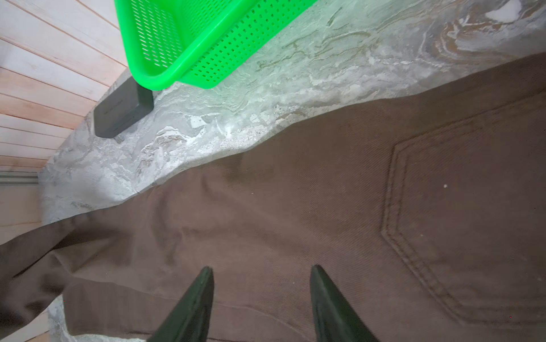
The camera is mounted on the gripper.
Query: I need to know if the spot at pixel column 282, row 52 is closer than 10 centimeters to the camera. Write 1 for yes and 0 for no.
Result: 0
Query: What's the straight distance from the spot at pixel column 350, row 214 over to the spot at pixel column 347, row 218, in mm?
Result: approximately 4 millimeters
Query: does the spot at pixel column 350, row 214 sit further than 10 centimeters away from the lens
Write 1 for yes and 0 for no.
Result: 1
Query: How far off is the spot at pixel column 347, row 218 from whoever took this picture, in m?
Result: approximately 0.173 meters
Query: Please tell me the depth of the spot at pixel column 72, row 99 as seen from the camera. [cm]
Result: approximately 48.0 centimeters
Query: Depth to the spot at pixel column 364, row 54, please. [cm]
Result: approximately 21.2 centimeters
